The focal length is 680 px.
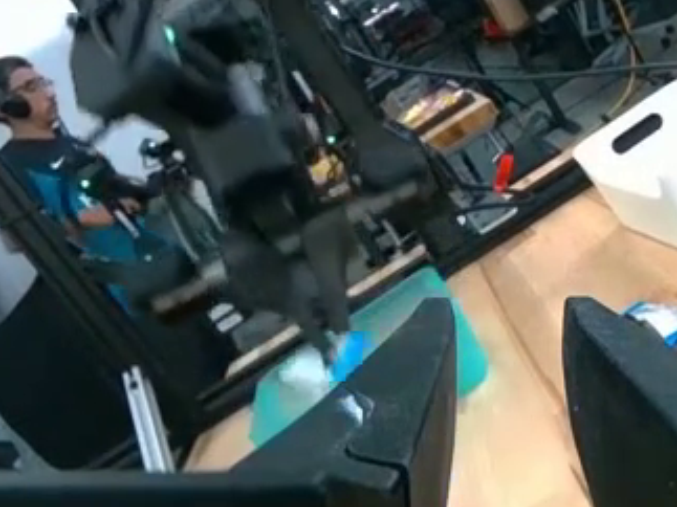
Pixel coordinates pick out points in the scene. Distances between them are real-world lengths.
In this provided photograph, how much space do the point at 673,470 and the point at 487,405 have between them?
437mm

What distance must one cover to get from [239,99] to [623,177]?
30.7cm

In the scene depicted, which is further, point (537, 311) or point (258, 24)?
point (537, 311)

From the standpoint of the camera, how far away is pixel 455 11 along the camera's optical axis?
4.25 meters

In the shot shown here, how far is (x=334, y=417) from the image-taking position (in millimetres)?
69

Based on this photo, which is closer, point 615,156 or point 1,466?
point 615,156

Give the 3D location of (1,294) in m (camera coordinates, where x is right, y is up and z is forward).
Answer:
(-1.495, -0.177, 3.403)

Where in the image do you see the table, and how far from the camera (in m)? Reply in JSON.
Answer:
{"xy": [516, 327], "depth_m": 0.558}

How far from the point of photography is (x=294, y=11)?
653 millimetres

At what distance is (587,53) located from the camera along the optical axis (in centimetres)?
422.0

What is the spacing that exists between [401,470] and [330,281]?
1.104ft

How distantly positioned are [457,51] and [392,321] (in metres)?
3.99

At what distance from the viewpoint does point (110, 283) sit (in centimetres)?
80.2

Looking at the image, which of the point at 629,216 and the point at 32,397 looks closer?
the point at 629,216

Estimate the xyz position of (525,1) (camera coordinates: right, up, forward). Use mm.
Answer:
(1176, 1607, 4144)

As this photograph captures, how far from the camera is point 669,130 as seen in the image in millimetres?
586

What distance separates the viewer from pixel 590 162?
578 mm

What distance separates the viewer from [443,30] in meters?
4.27
